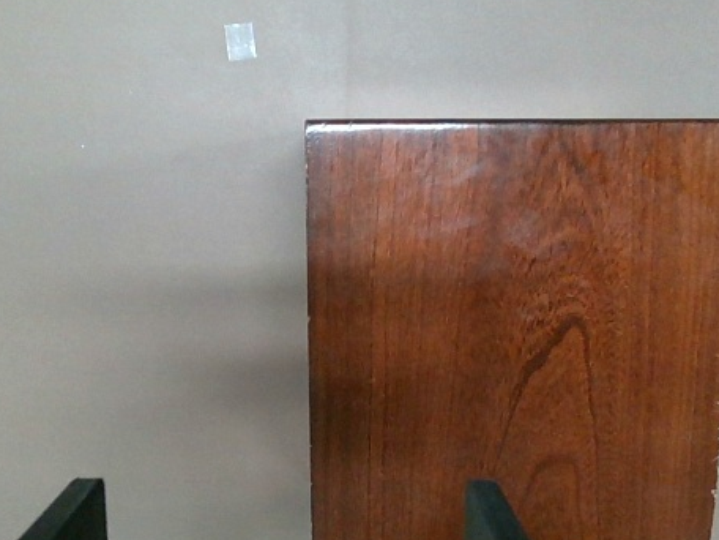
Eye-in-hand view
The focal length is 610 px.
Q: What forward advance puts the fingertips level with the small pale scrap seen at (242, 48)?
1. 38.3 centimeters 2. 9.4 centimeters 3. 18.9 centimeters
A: 1
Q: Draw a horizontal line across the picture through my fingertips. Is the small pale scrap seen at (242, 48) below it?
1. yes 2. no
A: 2
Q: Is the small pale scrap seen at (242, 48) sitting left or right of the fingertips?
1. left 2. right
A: 1
